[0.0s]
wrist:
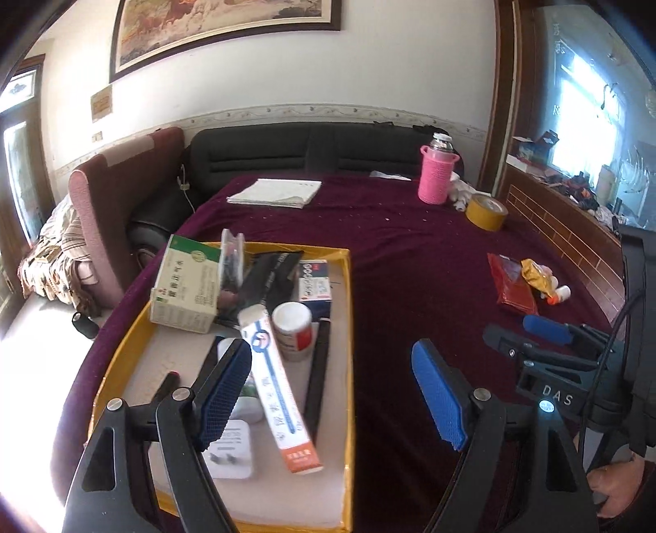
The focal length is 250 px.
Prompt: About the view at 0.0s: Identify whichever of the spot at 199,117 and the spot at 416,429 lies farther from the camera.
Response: The spot at 199,117 is further away.

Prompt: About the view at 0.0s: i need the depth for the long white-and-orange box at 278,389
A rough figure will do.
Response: Close to 7 inches.

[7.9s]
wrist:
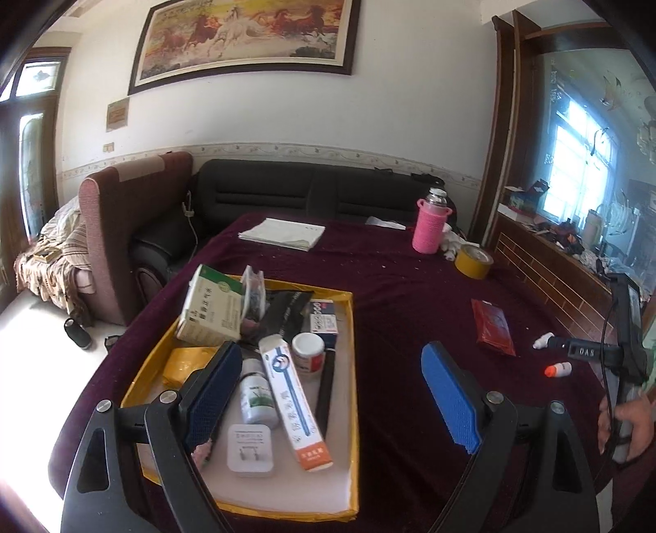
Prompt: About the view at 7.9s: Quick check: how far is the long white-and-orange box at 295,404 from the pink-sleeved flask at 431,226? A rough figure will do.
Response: My estimate is 23 inches.

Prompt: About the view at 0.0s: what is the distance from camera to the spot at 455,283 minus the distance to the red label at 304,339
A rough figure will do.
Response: Looks like 5 inches.

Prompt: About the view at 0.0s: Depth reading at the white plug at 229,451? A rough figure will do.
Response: Somewhere near 5 inches.

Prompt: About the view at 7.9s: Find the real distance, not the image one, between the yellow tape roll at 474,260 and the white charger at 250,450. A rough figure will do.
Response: Approximately 25 inches.

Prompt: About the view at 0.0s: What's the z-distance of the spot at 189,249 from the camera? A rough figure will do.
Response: Around 10 inches.

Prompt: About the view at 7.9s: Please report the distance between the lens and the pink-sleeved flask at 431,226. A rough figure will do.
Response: About 25 inches.

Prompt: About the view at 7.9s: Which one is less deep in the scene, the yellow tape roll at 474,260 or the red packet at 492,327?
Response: The red packet is the nearer one.

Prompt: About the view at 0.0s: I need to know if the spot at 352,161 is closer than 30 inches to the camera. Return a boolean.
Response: false

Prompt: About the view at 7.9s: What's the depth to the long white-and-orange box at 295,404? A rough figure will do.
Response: The camera is 8 inches from the long white-and-orange box at 295,404.

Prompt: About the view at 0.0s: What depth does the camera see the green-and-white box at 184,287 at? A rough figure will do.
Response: 9 inches.

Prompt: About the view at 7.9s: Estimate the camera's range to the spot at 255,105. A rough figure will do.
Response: It's about 56 inches away.

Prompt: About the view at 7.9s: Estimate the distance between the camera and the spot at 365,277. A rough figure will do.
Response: About 20 inches.

